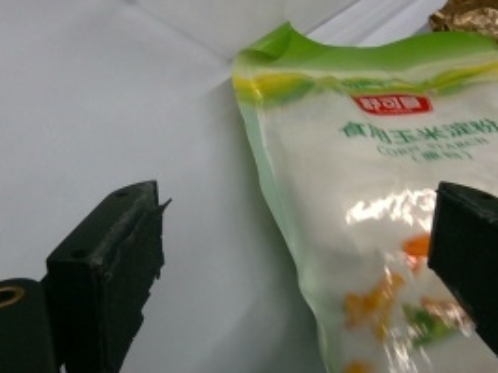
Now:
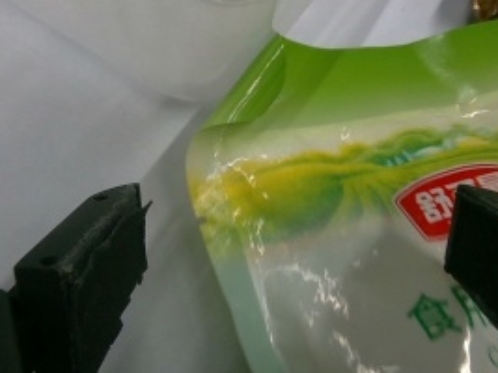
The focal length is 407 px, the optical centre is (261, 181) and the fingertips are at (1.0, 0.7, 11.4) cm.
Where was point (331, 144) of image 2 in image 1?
[315, 75]
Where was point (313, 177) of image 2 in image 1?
[299, 79]
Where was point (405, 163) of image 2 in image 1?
[357, 88]
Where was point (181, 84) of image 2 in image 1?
[235, 46]
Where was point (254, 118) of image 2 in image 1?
[273, 62]
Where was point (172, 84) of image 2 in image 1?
[231, 46]
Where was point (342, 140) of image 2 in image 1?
[322, 75]
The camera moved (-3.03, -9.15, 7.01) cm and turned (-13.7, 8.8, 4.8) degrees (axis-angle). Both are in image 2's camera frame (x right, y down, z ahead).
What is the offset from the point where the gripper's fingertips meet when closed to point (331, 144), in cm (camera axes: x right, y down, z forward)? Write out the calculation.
Same point in image 1: (315, 75)
Lens distortion: small
With the camera's turn undone = (315, 75) rotated by (13.7, -8.8, -4.8) degrees = (240, -39)
Disparity in y = -39 - 144 = -183 px
Pixels from centre = -39 - 181 = -220 px
Depth = (focal length · move down - pixels from centre · move ahead) / disparity = (407 · (-9.15) - (-220) · 7.01) / (-183) = (-3724.05 - (-1542.2)) / (-183) = -2181.85 / (-183) = 11.9 cm
Right of the camera = (x - centre x) · depth / focal length = (331 - 261) · 11.9 / 407 = 2.0 cm
Down from the camera = (y - centre y) · depth / focal length = (144 - 181) · 11.9 / 407 = -1.1 cm
Offset = (right, down, depth) - fingertips = (2.0, -1.1, 11.9) - (1.0, 0.7, 11.4) = (1.0, -1.8, 0.5) cm
Would closing now pinch that exact spot? maybe
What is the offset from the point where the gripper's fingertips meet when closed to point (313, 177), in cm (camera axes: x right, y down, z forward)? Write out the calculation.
Same point in image 1: (299, 79)
Lens distortion: small
With the camera's turn undone = (299, 79) rotated by (13.7, -8.8, -4.8) degrees = (223, -34)
Disparity in y = -34 - 177 = -211 px
Pixels from centre = -34 - 181 = -215 px
Depth = (focal length · move down - pixels from centre · move ahead) / disparity = (407 · (-9.15) - (-215) · 7.01) / (-211) = (-3724.05 - (-1507.15)) / (-211) = -2216.9 / (-211) = 10.5 cm
Right of the camera = (x - centre x) · depth / focal length = (313 - 261) · 10.5 / 407 = 1.3 cm
Down from the camera = (y - centre y) · depth / focal length = (177 - 181) · 10.5 / 407 = -0.1 cm
Offset = (right, down, depth) - fingertips = (1.3, -0.1, 10.5) - (1.0, 0.7, 11.4) = (0.3, -0.8, -0.9) cm
Would closing now pinch that exact spot? maybe
